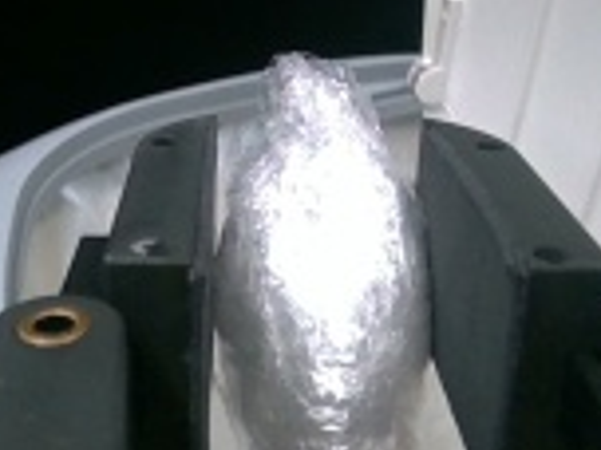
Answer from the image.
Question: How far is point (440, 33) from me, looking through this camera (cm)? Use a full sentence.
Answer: Point (440, 33) has a depth from the camera of 25.2 centimeters.

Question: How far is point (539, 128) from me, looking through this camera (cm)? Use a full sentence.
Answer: Point (539, 128) has a depth from the camera of 22.1 centimeters.

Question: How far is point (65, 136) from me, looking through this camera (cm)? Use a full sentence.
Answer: Point (65, 136) has a depth from the camera of 23.1 centimeters.

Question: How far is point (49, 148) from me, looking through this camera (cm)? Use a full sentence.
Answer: Point (49, 148) has a depth from the camera of 22.7 centimeters.

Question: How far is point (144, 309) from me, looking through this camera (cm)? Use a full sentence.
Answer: Point (144, 309) has a depth from the camera of 7.7 centimeters.

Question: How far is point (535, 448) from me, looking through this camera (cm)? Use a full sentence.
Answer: Point (535, 448) has a depth from the camera of 8.2 centimeters.

